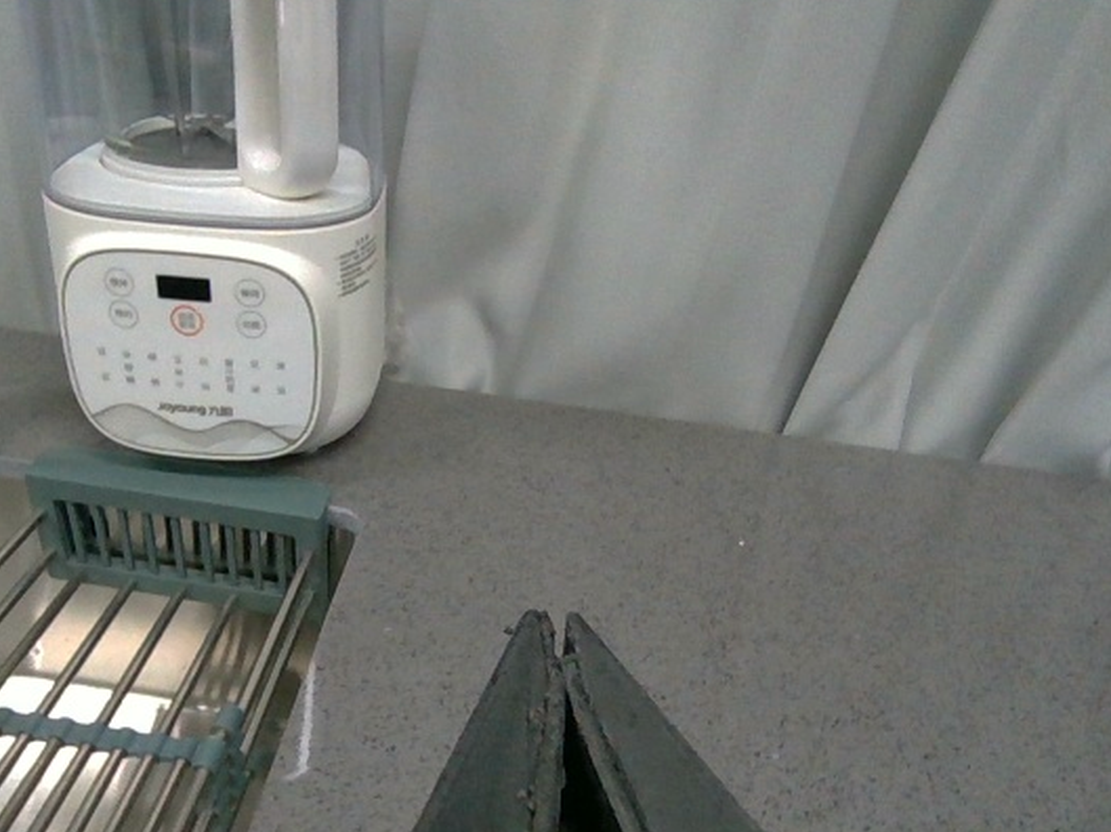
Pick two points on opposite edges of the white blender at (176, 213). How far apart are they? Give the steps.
Actual size ~ 19.0 cm
Opposite edges: (47, 215), (383, 210)
Apparent size = sqrt((383 - 47)**2 + (215 - 210)**2) = 336 px
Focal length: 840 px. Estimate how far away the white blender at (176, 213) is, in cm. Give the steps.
Depth = focal length * actual size / apparent size = 840 * 19.0 / 336 = 47.5 cm
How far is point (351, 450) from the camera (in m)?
0.585
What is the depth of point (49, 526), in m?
0.545
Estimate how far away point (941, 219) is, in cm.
56.7
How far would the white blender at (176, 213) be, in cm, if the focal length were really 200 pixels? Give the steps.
Depth = focal length * actual size / apparent size = 200 * 19.0 / 336 = 11.3 cm
